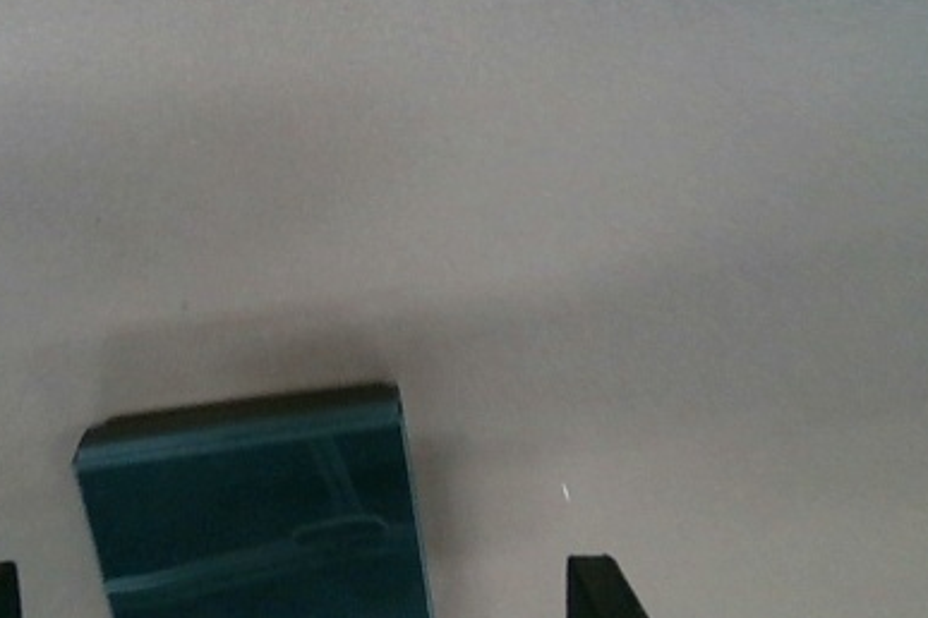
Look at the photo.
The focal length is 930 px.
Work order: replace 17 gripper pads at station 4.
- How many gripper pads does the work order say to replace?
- 17 gripper pads
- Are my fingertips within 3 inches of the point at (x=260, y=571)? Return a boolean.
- true
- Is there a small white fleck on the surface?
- Yes, there is one.
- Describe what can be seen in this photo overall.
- A dark, glossy, blue-green object with straight edges lies on a plain greyish surface, partly cut off by the bottom of the photo. Dark gripper tips show at the bottom on either side of it. The lighting is dim, and soft shadows fall across the surface.
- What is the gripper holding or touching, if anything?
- Nothing, as far as can be seen.
